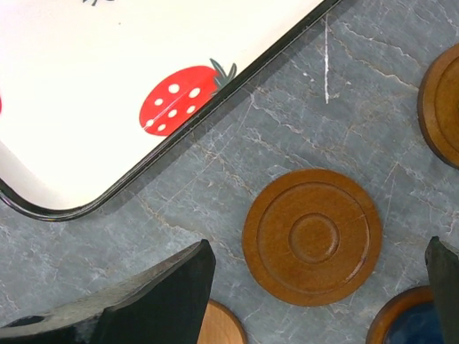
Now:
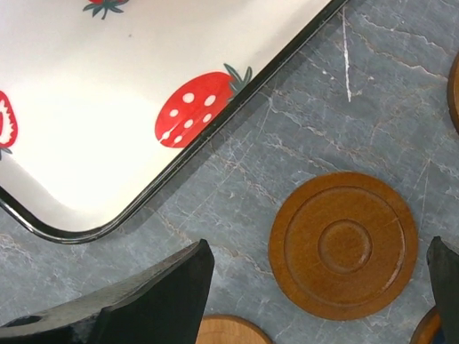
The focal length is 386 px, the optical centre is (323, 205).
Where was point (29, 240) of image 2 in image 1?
[8, 215]
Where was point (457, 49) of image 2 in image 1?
[429, 62]
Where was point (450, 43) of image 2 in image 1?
[423, 56]
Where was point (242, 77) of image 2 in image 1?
[227, 73]
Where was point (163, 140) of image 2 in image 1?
[147, 128]
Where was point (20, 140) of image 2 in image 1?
[3, 117]
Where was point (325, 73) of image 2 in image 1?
[305, 75]
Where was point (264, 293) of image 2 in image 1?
[236, 278]
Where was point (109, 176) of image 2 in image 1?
[92, 158]
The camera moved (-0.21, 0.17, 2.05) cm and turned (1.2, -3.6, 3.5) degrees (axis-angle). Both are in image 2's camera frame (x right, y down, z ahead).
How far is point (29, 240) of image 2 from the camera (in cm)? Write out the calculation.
Match in image 1: (8, 215)
Lens distortion: small
Corrected for the turn = (8, 215) rotated by (-1.2, 3.6, -3.5) degrees = (47, 240)
Shift in x = 47 − 29 = 18 px
Pixels from centre = 47 − 323 = -276 px
Depth = (focal length × move right − pixels from centre × move ahead) ÷ shift = (386 × (-0.21) − (-276) × 2.05) ÷ 18 = (-81.06 − (-565.8)) ÷ 18 = 484.74 ÷ 18 = 26.9 cm
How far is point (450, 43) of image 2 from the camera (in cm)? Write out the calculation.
Match in image 1: (423, 56)
Lens distortion: small
Corrected for the turn = (423, 56) rotated by (-1.2, 3.6, -3.5) degrees = (439, 56)
Shift in y = 56 − 43 = 13 px
Pixels from centre = 56 − 205 = -149 px
Depth = (focal length × move down − pixels from centre × move ahead) ÷ shift = (386 × 0.17 − (-149) × 2.05) ÷ 13 = (65.62 − (-305.45)) ÷ 13 = 371.07 ÷ 13 = 28.5 cm
